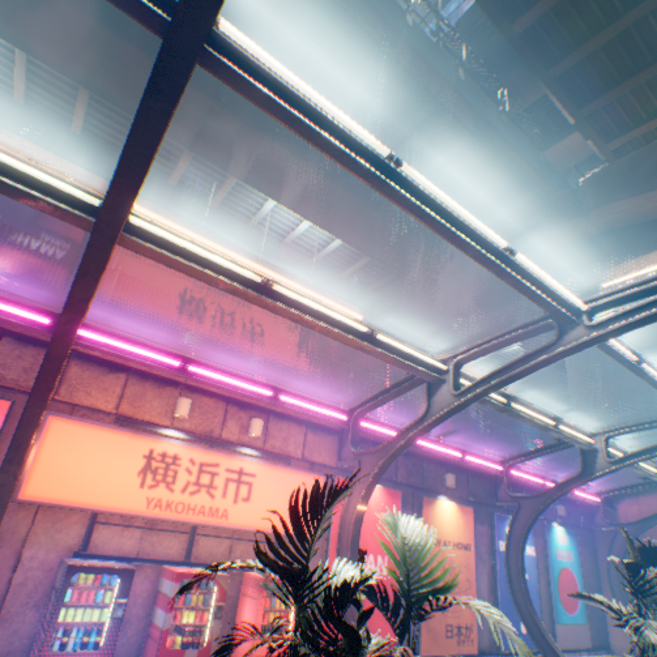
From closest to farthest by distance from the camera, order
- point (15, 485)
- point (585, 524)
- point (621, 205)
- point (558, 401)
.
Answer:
point (15, 485) < point (621, 205) < point (585, 524) < point (558, 401)

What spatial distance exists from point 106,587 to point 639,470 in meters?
16.7

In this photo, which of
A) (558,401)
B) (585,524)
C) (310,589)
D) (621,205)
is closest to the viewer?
(310,589)

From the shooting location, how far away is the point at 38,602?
6891 millimetres

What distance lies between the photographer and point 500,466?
587 inches

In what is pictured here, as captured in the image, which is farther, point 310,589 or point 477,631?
point 477,631

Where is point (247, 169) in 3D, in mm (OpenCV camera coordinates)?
(-2739, -5264, 14271)

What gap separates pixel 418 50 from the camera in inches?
527

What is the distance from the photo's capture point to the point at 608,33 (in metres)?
11.3

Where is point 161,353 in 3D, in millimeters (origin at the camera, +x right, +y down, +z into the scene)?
(-3561, 550, 8723)

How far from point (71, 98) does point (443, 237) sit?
580 inches

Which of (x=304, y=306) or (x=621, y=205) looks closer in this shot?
(x=304, y=306)

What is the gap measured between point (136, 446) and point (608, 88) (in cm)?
1576

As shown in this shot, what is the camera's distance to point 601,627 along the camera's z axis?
1746cm

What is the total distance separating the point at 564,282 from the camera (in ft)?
51.7

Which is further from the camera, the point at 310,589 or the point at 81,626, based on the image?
the point at 81,626

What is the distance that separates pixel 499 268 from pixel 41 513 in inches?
354

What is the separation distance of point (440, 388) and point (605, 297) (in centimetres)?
349

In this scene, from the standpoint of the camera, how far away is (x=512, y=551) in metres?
13.5

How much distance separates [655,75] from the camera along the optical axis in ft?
39.3

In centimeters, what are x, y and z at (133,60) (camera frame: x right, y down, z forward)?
(-519, -705, 1144)

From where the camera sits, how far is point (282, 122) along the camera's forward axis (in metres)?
4.50

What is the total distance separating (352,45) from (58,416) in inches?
477
